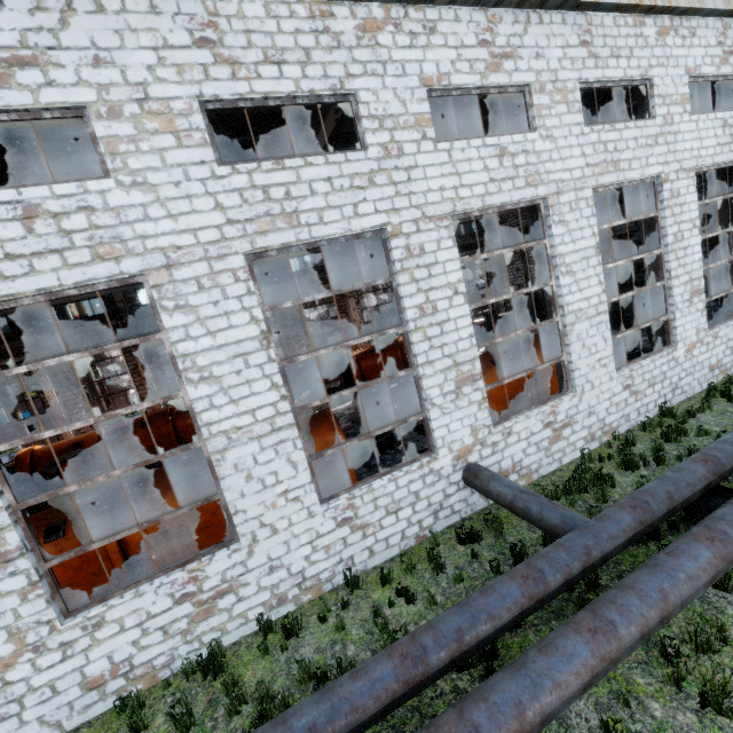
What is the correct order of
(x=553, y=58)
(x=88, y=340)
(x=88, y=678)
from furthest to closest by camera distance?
(x=88, y=340) → (x=553, y=58) → (x=88, y=678)

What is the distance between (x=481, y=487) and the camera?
8070 mm

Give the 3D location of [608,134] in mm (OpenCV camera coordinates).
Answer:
(6351, -6081, 9609)

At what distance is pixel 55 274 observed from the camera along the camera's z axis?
5559 mm

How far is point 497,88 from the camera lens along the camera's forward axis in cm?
834

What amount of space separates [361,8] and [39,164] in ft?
32.0

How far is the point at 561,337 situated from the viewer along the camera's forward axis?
384 inches

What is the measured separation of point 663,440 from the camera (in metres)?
9.34

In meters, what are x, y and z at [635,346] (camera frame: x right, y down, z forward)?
(12.52, -0.93, 17.08)

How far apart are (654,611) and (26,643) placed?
909cm

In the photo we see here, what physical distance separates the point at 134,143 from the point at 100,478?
17.9 feet

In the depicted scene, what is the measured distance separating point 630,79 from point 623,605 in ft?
40.9

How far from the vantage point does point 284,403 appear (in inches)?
276

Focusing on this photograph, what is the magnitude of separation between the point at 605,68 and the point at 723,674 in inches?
492

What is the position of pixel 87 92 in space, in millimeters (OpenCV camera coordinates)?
(-4206, -4137, 5527)

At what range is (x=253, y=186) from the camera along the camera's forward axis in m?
6.50

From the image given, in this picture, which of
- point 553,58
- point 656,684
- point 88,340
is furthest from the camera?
point 88,340

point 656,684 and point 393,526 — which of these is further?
point 393,526

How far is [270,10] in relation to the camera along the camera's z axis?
6.38 m

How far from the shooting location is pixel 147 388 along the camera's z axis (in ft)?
70.4

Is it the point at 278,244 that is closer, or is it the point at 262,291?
the point at 278,244

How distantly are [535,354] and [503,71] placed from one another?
8.58 metres

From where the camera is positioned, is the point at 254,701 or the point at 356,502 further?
the point at 356,502
